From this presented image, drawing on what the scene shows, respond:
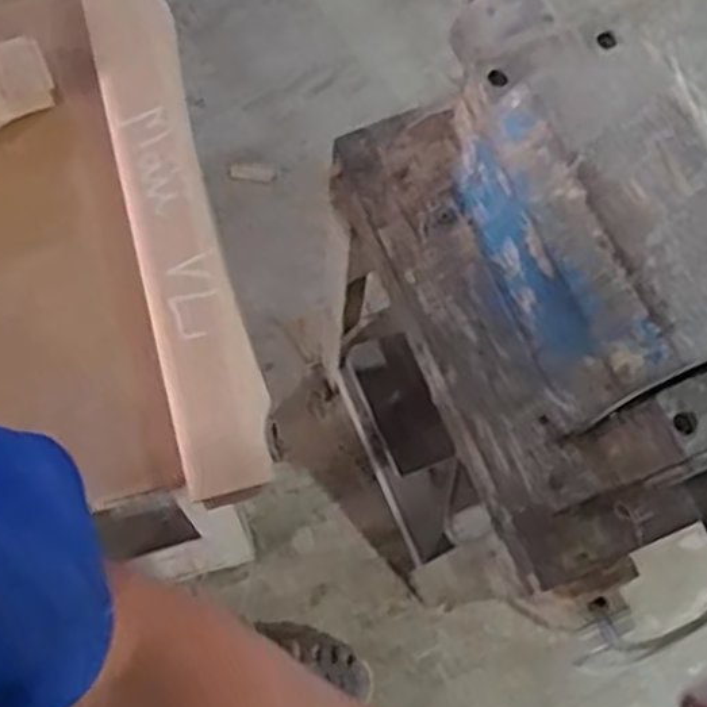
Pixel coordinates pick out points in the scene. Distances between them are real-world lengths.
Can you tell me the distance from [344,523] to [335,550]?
4.5 cm

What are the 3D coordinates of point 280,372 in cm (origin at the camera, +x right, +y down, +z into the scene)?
(-12.6, 3.2, 154.7)

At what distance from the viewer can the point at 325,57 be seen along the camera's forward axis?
5.643ft

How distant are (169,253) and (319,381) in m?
0.852

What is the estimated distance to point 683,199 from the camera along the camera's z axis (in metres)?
0.630

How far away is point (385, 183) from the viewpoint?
804 millimetres

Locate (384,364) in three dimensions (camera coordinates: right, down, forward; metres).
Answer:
(0.044, 0.015, 1.278)

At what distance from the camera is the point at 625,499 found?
732 millimetres

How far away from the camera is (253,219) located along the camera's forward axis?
5.327 ft

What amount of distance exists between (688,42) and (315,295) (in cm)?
92.8

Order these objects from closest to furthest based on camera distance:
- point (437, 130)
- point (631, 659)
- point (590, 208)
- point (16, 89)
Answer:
point (590, 208), point (16, 89), point (437, 130), point (631, 659)

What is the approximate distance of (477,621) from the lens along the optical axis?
1.442 meters

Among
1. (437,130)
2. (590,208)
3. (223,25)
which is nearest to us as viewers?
(590,208)

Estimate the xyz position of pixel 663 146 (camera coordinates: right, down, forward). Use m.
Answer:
(0.221, -0.148, 0.639)

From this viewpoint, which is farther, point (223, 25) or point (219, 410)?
point (223, 25)

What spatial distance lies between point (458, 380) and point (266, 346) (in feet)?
2.750

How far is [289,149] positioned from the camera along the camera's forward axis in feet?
5.544

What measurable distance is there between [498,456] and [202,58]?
124.2cm

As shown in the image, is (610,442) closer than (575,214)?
No

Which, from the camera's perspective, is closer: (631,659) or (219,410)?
(219,410)

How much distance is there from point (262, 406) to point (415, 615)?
2.857ft

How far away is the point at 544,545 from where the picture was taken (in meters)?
0.736

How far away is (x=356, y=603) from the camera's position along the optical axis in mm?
1454
